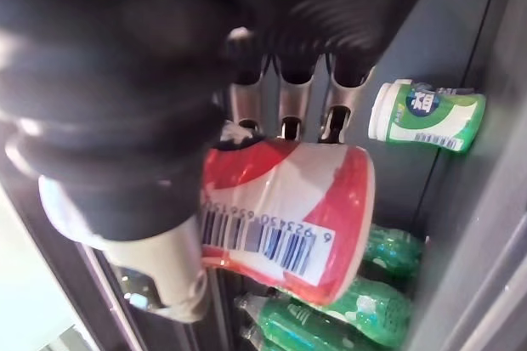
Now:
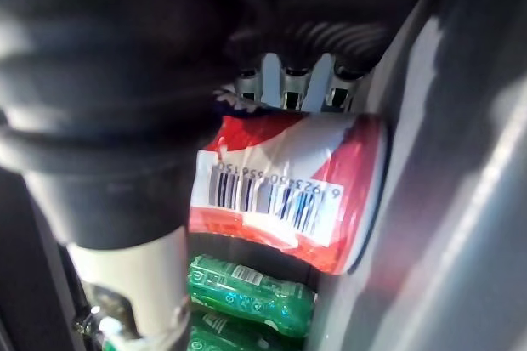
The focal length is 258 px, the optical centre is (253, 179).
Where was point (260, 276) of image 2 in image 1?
hidden
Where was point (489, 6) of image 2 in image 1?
out of view
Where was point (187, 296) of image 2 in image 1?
on the gripper
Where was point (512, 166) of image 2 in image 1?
out of view
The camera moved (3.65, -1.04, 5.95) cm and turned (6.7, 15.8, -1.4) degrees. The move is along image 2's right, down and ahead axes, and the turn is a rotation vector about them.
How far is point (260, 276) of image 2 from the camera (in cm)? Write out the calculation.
Same point in image 1: hidden, so can't triangulate
Depth by eye ≈ 29.1 cm
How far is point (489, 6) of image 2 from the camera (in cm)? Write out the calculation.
Same point in image 1: out of view, so can't triangulate
Depth by eye ≈ 4.5 cm
